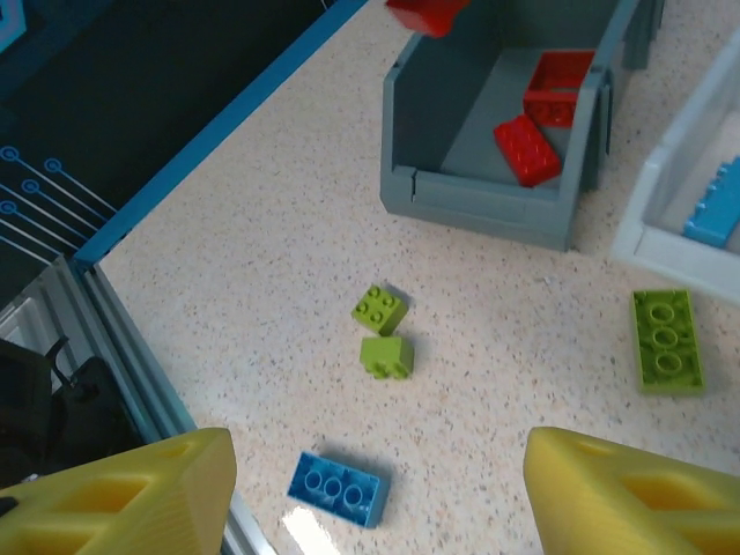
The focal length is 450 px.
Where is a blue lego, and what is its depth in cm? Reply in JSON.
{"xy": [335, 488], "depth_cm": 31.3}
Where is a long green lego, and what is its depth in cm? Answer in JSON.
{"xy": [668, 363], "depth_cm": 26.9}
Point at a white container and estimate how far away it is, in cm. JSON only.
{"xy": [702, 138], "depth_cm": 31.5}
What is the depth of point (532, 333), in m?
0.33
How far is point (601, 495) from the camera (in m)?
0.06
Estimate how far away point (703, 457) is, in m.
0.26
